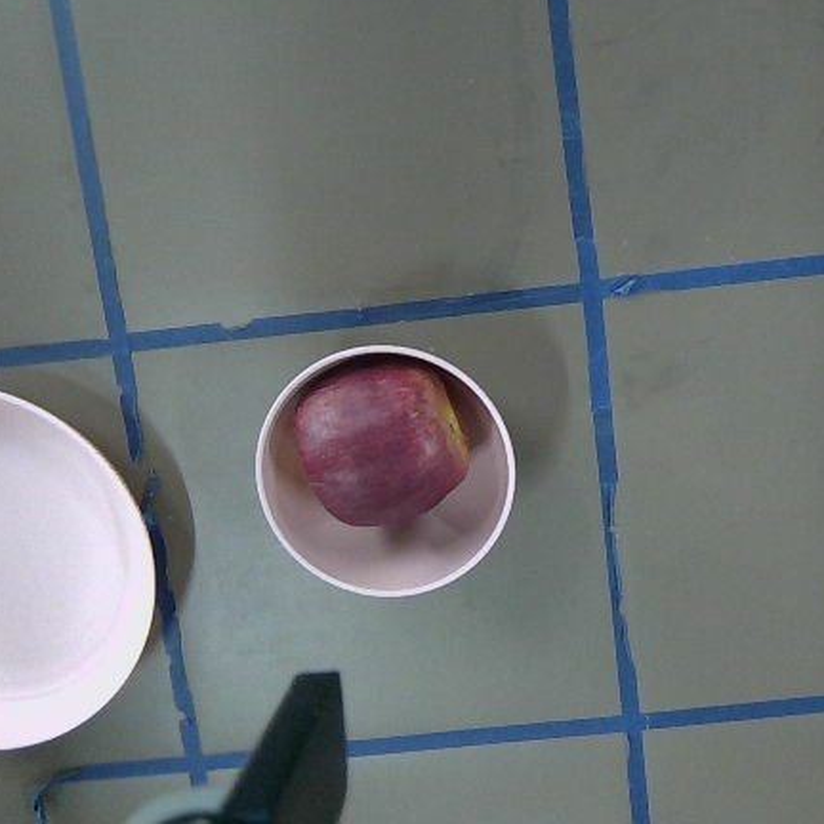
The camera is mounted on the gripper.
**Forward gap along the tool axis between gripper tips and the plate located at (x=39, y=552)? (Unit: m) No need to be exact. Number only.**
0.29

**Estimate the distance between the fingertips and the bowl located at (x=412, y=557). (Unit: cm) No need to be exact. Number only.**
29

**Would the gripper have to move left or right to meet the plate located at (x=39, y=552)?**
left

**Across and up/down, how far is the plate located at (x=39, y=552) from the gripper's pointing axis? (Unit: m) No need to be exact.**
0.28 to the left / 0.07 down

